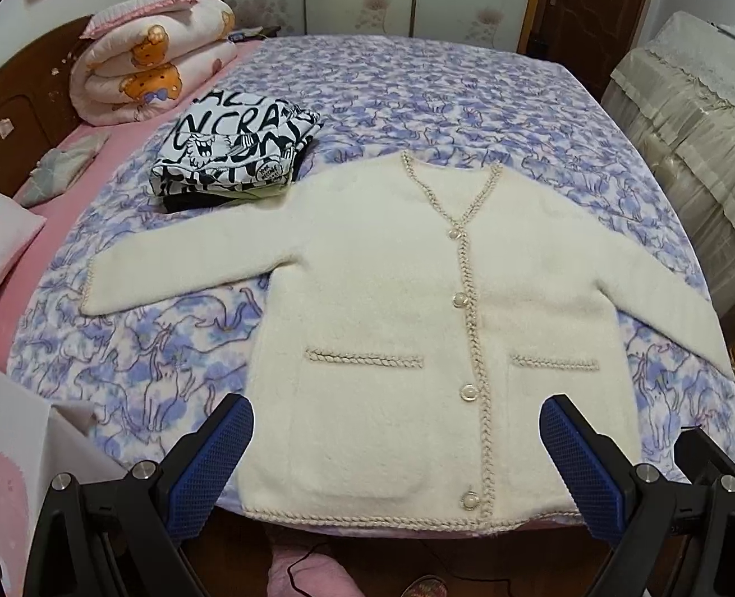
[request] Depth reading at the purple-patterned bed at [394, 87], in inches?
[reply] 35.9 in.
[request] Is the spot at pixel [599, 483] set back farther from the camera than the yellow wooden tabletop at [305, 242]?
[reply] No yellow wooden tabletop visible.
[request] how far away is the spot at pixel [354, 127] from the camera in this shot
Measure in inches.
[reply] 29.8 in.
